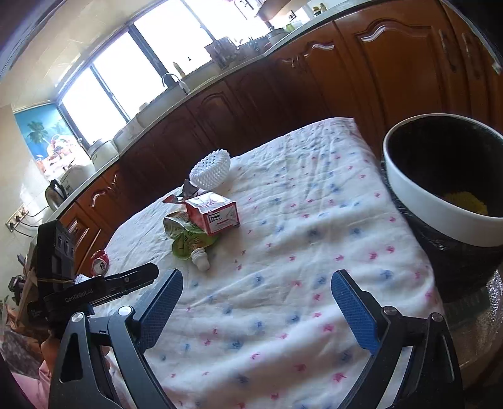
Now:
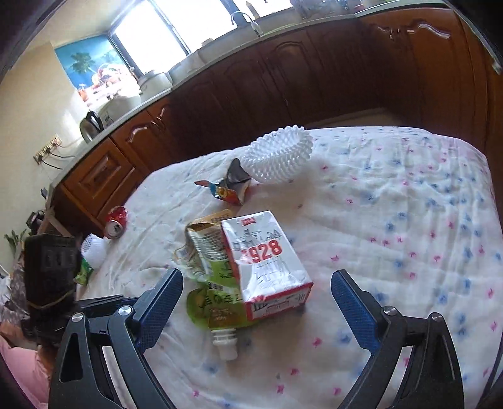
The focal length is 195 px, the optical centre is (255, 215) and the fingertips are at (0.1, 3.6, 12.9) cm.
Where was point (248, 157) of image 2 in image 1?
[193, 173]
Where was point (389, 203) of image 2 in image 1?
[276, 167]
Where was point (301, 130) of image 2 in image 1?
[221, 151]
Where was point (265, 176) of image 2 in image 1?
[206, 182]
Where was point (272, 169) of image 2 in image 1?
[209, 177]
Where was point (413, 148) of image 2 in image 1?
[292, 137]
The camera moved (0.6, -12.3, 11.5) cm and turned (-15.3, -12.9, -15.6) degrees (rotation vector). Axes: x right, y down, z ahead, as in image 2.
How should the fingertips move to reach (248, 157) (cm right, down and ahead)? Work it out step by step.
In image 1: (193, 173)
Lens distortion: small
Without the rotation = (193, 173) rotated by (15.3, 12.9, 15.6) degrees = (256, 106)
Shift in y = 106 − 157 = -51 px
Pixels from centre = 106 − 215 = -109 px
Depth = (focal length × move down − pixels from centre × move ahead) / shift = (195 × (-12.3) − (-109) × 11.5) / (-51) = (-2398.5 − (-1253.5)) / (-51) = -1145 / (-51) = 22.5 cm
Right of the camera ≈ -0.8 cm
Down from the camera ≈ -6.9 cm
Offset = (right, down, depth) − fingertips = (-0.8, -6.9, 22.5) − (0.1, 3.6, 12.9) = (-0.9, -10.5, 9.6) cm
Would the fingertips close on that exact spot? no
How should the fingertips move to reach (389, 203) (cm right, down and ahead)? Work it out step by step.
In image 1: (276, 167)
Lens distortion: noticeable, but triangulation still works here
Without the rotation = (276, 167) rotated by (15.3, 12.9, 15.6) degrees = (350, 117)
Shift in y = 117 − 203 = -86 px
Pixels from centre = 117 − 215 = -98 px
Depth = (focal length × move down − pixels from centre × move ahead) / shift = (195 × (-12.3) − (-98) × 11.5) / (-86) = (-2398.5 − (-1127)) / (-86) = -1271.5 / (-86) = 14.8 cm
Right of the camera ≈ 12.4 cm
Down from the camera ≈ -1.1 cm
Offset = (right, down, depth) − fingertips = (12.4, -1.1, 14.8) − (0.1, 3.6, 12.9) = (12.3, -4.7, 1.9) cm
Would the fingertips close on that exact spot? no
